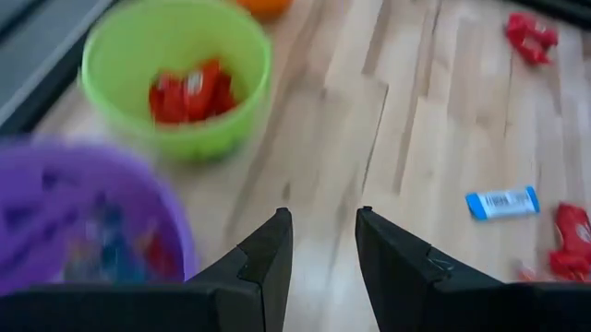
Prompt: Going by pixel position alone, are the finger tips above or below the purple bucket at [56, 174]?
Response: Below

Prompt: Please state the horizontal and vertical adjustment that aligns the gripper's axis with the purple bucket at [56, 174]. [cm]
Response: Left 18.5 cm, down 2.1 cm

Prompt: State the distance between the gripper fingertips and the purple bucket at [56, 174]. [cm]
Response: Approximately 21.2 cm

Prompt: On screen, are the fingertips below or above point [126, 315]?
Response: Above

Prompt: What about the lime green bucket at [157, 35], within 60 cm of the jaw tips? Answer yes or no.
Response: Yes

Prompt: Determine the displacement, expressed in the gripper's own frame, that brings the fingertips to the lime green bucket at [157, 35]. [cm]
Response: Left 14.9 cm, up 7.9 cm, forward 22.0 cm

